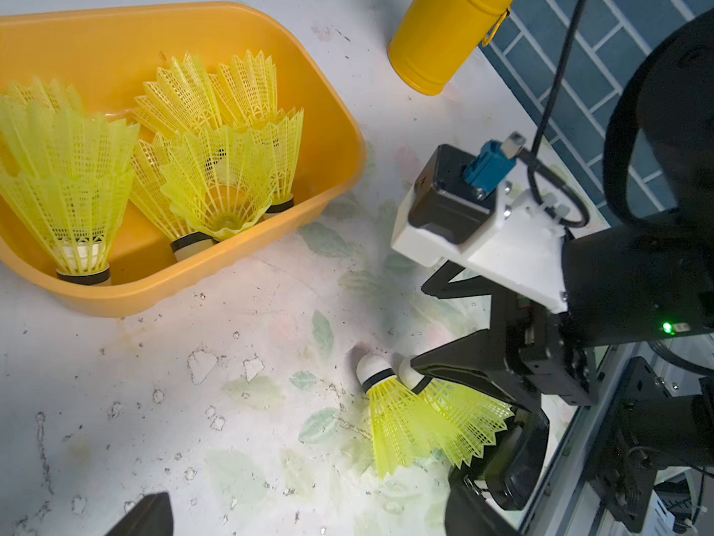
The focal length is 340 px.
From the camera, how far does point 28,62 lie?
0.19 m

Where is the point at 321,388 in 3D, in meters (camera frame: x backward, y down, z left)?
(-0.250, 0.085, 0.028)

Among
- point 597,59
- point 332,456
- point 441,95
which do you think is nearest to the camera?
point 332,456

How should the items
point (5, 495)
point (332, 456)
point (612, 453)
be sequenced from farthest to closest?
point (612, 453)
point (332, 456)
point (5, 495)

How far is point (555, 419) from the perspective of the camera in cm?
36.9

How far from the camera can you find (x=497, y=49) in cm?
63.9

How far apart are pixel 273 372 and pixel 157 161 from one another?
150 millimetres

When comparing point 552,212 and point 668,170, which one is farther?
point 552,212

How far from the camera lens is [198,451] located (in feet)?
0.63

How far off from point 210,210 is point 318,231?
0.10m

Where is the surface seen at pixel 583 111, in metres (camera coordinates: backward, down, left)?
(-0.609, -0.219, -0.338)

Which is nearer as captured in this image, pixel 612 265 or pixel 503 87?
pixel 612 265

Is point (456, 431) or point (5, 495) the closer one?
point (5, 495)

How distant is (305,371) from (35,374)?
16.5cm

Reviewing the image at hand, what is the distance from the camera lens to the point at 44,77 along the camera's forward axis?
200mm

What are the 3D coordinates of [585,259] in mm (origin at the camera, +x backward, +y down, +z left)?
(-201, -3, -117)

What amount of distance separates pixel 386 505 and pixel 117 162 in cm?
26.8

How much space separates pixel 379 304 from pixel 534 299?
137mm

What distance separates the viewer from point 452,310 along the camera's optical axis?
0.35 meters

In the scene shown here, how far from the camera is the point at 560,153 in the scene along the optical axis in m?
0.64

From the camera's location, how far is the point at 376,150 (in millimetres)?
390

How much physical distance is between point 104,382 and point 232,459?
0.09 meters

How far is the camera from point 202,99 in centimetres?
24.5
